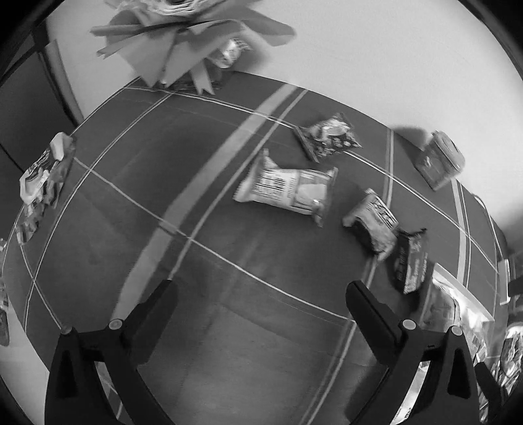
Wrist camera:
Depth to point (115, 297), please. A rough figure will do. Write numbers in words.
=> Seventeen centimetres.
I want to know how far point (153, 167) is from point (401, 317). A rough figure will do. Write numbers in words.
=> Thirty-eight centimetres.
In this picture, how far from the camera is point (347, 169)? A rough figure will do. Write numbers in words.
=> Twenty-six centimetres.
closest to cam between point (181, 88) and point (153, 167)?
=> Point (153, 167).
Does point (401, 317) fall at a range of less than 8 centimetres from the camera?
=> No.
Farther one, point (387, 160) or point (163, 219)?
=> Point (387, 160).
